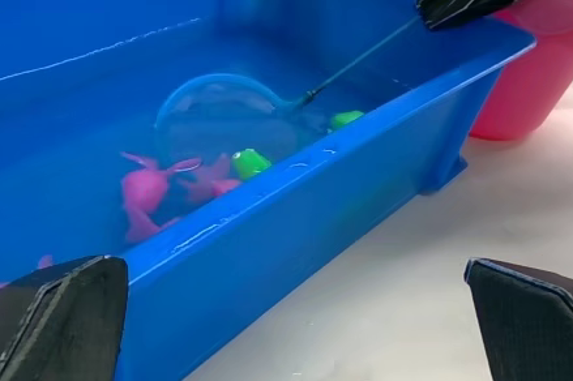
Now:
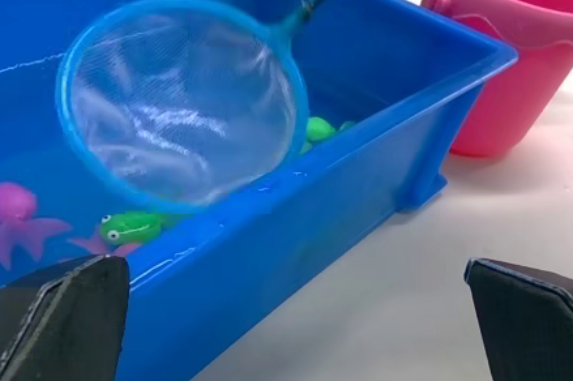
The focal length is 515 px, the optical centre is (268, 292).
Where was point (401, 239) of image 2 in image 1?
[422, 219]
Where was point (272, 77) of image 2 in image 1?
moved
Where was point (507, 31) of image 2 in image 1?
[526, 17]
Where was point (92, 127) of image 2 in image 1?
moved
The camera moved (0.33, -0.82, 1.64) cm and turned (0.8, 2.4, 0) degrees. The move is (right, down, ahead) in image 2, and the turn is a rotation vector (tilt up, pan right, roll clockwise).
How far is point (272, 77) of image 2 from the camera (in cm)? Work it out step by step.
Match in image 1: it moved, so can't triangulate
Depth by eye ≈ 16.6 cm
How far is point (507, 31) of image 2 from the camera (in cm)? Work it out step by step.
Match in image 1: (526, 17)
Lens distortion: small
With the camera's turn undone = (526, 17) rotated by (-0.8, -2.4, 0) degrees = (498, 31)
Shift in x = 498 − 507 = -9 px, too small to triangulate
Depth by eye ≈ 25.5 cm
